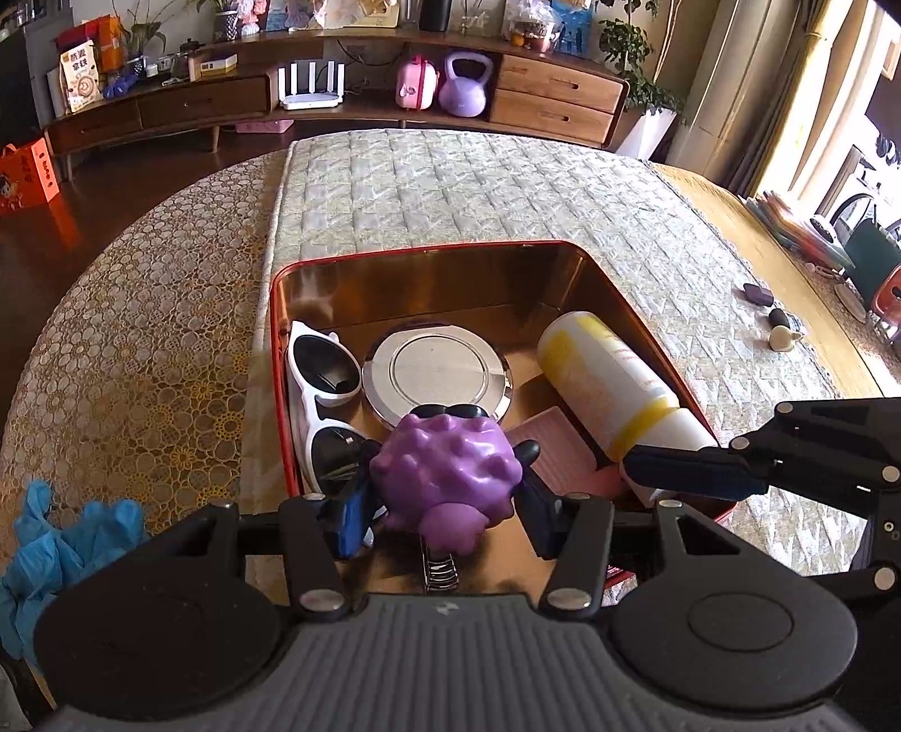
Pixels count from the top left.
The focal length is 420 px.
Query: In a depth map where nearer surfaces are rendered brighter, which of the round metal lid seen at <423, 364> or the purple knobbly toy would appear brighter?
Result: the purple knobbly toy
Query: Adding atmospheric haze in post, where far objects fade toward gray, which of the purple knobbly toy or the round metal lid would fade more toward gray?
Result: the round metal lid
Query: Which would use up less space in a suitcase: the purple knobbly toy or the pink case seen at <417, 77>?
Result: the purple knobbly toy
